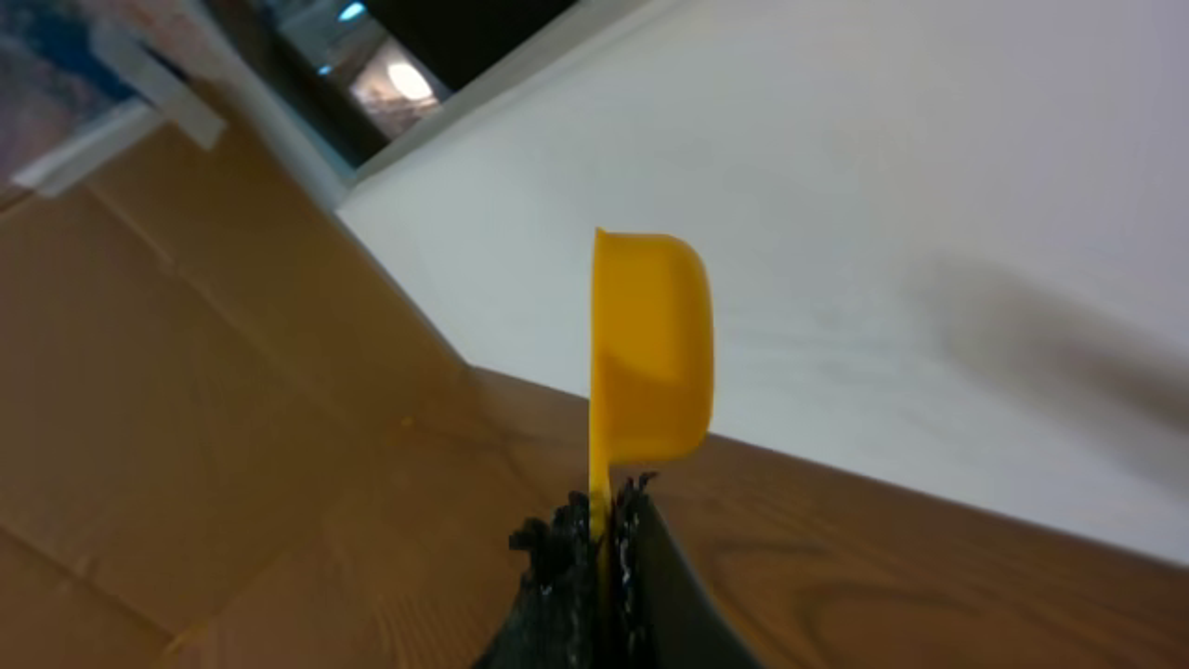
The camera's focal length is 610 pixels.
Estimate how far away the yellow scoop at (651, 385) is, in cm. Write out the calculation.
Physical size ≈ 2.0 cm
Opposite edges: (592, 385), (712, 387)
Size in the image = √((712 - 592)² + (387 - 385)²) = 120 px
Distance from the camera = focal length · physical size / size in the image = 610 · 2.0 / 120 = 10.2 cm
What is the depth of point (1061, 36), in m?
0.186
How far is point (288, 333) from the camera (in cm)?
95.0
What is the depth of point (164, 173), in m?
0.864
